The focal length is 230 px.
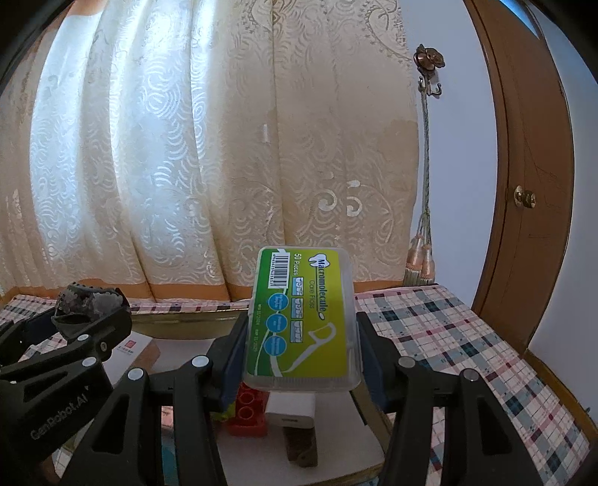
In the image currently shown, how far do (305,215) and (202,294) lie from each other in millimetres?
209

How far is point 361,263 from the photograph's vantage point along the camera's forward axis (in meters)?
0.36

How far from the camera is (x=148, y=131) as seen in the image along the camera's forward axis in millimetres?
226

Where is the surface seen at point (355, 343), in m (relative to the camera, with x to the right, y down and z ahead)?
(0.024, 0.038, 0.095)

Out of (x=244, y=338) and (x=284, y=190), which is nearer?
(x=244, y=338)

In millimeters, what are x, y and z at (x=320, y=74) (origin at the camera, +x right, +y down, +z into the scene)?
(25, -236, 226)

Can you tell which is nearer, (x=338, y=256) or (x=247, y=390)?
(x=338, y=256)

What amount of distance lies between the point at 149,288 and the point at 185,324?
0.16 meters

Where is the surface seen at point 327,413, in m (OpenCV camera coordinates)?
(0.024, 0.140, 0.171)

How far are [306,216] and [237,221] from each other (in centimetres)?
9.6

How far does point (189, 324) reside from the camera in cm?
24.8

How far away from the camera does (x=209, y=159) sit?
0.28 metres

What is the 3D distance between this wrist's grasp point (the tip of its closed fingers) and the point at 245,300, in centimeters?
25.3

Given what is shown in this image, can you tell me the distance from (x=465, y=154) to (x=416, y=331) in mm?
392

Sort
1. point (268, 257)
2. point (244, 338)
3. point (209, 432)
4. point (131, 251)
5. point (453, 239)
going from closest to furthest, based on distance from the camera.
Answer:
point (209, 432)
point (244, 338)
point (268, 257)
point (131, 251)
point (453, 239)

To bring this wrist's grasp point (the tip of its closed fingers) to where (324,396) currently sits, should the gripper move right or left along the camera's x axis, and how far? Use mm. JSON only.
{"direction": "right", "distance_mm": 20}

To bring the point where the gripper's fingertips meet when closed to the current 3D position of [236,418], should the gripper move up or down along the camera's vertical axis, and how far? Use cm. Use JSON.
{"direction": "down", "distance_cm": 9.1}

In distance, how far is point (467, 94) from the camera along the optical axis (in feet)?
1.03

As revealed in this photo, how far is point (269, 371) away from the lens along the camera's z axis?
87 mm

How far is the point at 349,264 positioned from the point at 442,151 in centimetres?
40.5

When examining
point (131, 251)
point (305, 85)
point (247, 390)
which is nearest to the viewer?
point (247, 390)

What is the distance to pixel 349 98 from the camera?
0.24 meters

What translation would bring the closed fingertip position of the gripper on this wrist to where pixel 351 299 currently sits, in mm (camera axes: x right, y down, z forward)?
(23, -16, -20)

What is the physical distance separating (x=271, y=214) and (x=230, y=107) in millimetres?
161

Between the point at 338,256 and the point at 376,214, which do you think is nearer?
the point at 338,256

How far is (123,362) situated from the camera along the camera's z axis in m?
0.15

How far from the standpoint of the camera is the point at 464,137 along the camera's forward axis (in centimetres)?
35.2
